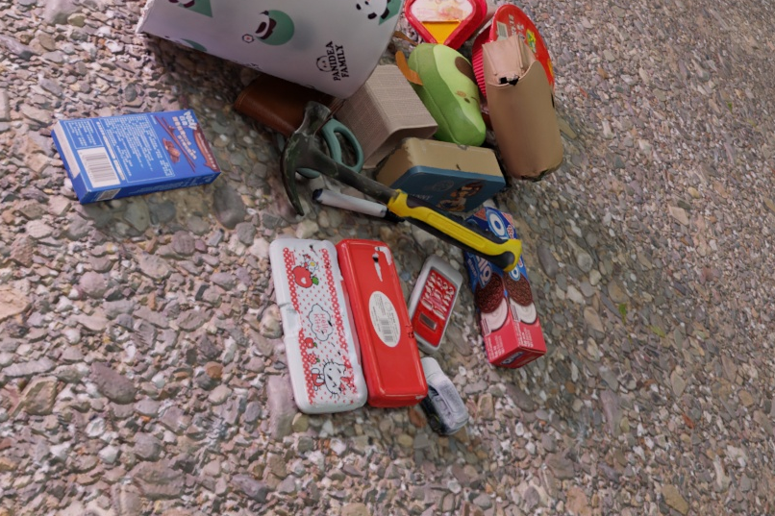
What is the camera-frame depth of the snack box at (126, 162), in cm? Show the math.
Edges: (63, 165), (207, 141)
Actual size across the line of sight ≈ 15.1 cm
Size in the image = √((207 − 63)² + (165 − 141)²) = 146 px
Focal length ≈ 880 px
Distance = focal length × actual size / size in the image = 880 × 15.1 / 146 = 91.0 cm
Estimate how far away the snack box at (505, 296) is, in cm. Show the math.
Edges: (479, 208), (520, 366)
Actual size across the line of sight ≈ 21.2 cm
Size in the image = √((520 − 479)² + (366 − 208)²) = 163 px
Distance = focal length × actual size / size in the image = 880 × 21.2 / 163 = 114.5 cm
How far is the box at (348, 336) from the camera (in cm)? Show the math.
Edges: (324, 240), (355, 409)
Actual size across the line of sight ≈ 18.9 cm
Size in the image = √((355 − 324)² + (409 − 240)²) = 172 px
Distance = focal length × actual size / size in the image = 880 × 18.9 / 172 = 96.7 cm
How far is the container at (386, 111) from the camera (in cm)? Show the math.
Edges: (379, 64), (420, 138)
Actual size across the line of sight ≈ 11.0 cm
Size in the image = √((420 − 379)² + (138 − 64)²) = 85 px
Distance = focal length × actual size / size in the image = 880 × 11.0 / 85 = 113.9 cm
